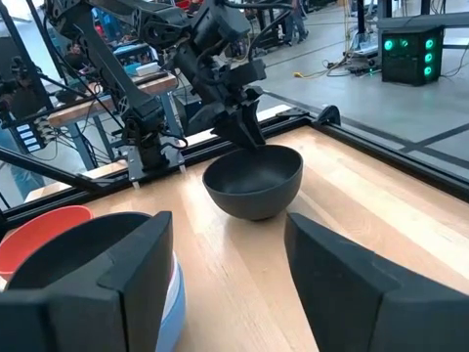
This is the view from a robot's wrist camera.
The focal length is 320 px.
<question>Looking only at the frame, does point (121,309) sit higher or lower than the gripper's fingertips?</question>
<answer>lower</answer>
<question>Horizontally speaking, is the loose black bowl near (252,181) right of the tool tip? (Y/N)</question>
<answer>Y</answer>
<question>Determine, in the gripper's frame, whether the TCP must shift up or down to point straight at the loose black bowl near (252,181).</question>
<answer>down</answer>
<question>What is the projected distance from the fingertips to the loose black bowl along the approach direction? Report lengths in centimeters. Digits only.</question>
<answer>40.3</answer>
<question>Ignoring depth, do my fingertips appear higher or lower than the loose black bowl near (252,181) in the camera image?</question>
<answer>lower</answer>
